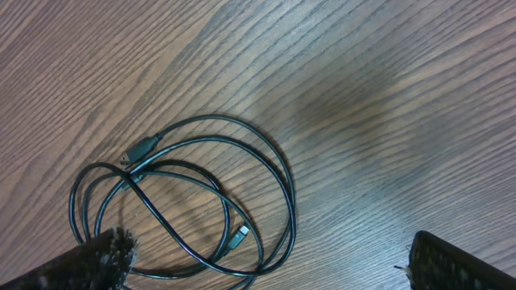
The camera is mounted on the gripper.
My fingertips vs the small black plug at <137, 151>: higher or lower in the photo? Lower.
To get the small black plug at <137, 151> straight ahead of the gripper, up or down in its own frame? Down.
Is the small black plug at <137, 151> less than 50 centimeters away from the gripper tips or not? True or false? True.
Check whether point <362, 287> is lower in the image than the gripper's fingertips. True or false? True.
